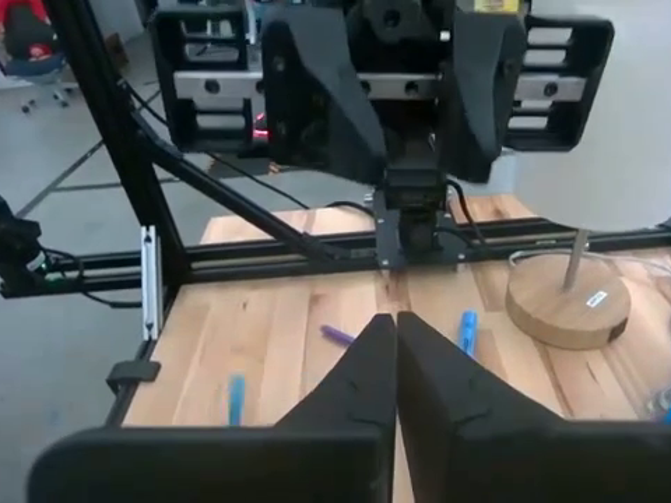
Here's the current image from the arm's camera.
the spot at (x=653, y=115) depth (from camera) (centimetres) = 33.7
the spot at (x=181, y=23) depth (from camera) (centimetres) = 17.5
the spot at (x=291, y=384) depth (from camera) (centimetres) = 51.8
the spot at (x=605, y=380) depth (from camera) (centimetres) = 47.0
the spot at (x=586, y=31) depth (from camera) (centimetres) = 18.1
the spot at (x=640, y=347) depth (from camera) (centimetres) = 49.7
